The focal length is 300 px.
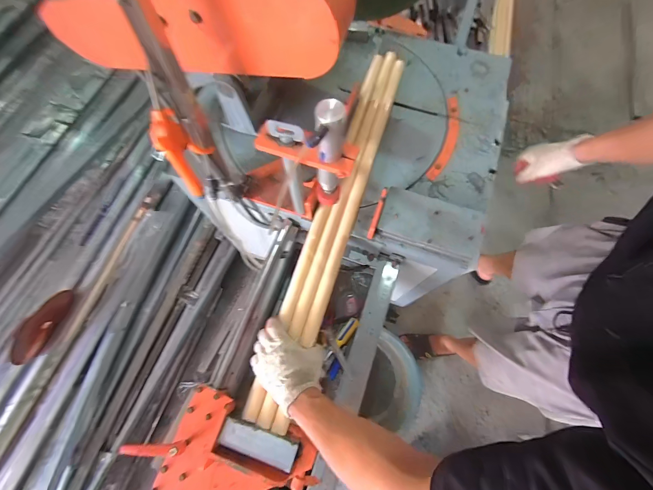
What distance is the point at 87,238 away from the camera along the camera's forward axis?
1294 mm

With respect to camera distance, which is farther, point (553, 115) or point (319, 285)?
point (553, 115)

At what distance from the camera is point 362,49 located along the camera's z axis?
2.713ft

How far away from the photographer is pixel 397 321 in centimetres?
125.7

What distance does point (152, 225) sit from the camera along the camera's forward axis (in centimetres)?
121.3

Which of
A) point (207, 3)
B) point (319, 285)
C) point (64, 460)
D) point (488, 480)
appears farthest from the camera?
point (64, 460)

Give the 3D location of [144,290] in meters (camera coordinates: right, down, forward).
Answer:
(-0.758, 0.191, 1.238)

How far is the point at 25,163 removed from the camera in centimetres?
135.3

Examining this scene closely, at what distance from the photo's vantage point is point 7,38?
150.8cm

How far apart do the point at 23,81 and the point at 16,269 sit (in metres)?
1.062

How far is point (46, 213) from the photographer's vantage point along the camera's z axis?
1304mm

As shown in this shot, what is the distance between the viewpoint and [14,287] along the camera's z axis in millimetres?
1236

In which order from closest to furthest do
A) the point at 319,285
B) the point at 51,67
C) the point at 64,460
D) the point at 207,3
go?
the point at 207,3
the point at 319,285
the point at 64,460
the point at 51,67

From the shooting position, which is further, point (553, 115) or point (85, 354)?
point (553, 115)

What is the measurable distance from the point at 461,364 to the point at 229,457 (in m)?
0.975

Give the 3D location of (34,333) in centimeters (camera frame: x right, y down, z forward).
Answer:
(-107.0, 32.3, 108.9)

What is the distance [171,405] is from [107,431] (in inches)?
8.55

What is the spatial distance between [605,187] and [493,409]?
1.133 metres

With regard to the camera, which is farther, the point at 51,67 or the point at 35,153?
the point at 51,67

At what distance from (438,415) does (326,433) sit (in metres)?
1.001

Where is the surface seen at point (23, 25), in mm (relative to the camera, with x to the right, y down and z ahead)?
(-1550, -1123, 1521)

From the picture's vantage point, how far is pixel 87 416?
110.1 cm

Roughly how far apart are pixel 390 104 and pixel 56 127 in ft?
5.124
